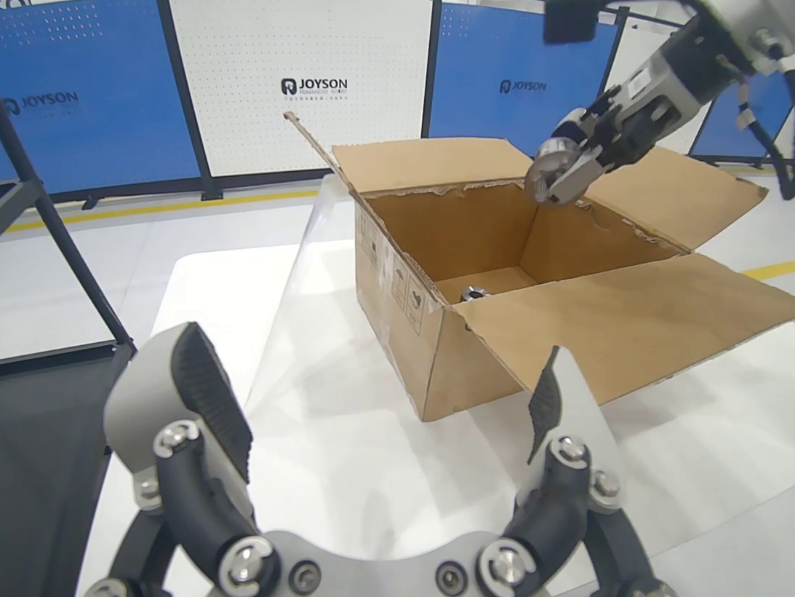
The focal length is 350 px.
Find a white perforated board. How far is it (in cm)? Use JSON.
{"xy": [240, 44], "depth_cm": 184.4}
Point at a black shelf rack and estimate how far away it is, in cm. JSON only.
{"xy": [7, 452], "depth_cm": 54.6}
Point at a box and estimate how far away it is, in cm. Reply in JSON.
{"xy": [605, 276], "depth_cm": 28.9}
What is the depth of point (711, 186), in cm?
37.9
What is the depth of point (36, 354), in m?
0.69
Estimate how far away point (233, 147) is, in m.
2.19
